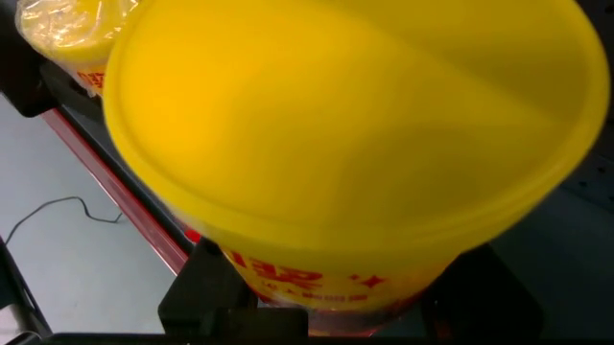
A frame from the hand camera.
camera range to the point at x=517, y=255: 25.0 cm
point-to-point distance the point at x=564, y=261–the point at x=525, y=265: 3.2 cm
the point at x=587, y=218 compared to the point at x=594, y=293, nearer: The point at x=594, y=293
Euclidean the point at x=517, y=255–the point at x=587, y=218: 7.8 cm
the point at x=540, y=226 to the point at x=578, y=277 straight line: 4.4 cm
depth at the point at x=540, y=226: 26.5 cm
the point at x=578, y=277 range from camera: 23.9 cm
the point at x=525, y=265 range from camera: 24.5 cm
